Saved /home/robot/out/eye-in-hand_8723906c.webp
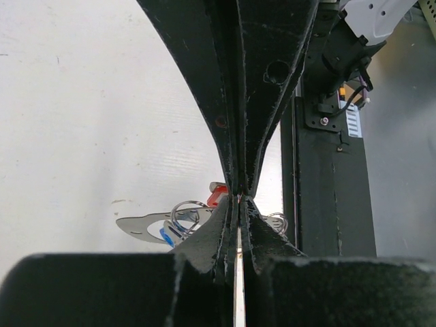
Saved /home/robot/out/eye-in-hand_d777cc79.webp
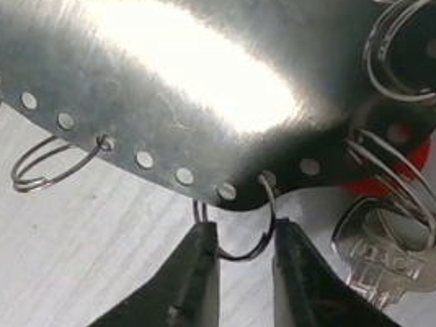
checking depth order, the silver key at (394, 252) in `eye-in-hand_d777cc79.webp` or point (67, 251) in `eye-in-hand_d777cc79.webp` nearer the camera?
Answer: silver key at (394, 252) in `eye-in-hand_d777cc79.webp`
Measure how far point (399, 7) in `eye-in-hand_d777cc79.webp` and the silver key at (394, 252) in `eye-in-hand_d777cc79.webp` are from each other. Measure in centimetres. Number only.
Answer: 5.1
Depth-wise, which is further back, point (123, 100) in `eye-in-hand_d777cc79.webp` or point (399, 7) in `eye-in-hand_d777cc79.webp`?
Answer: point (123, 100) in `eye-in-hand_d777cc79.webp`
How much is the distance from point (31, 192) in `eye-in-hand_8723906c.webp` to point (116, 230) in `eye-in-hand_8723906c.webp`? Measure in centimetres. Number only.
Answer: 11.3
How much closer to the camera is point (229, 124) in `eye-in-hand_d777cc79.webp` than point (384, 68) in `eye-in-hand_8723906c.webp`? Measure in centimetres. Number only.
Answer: 44.4
